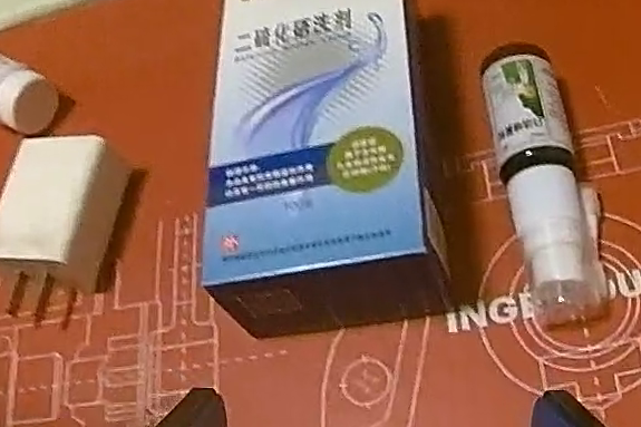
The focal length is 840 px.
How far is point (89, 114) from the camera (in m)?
0.333
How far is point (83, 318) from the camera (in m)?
0.282
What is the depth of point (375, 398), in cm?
24.3
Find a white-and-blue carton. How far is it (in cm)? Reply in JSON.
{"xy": [322, 229], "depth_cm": 22.8}
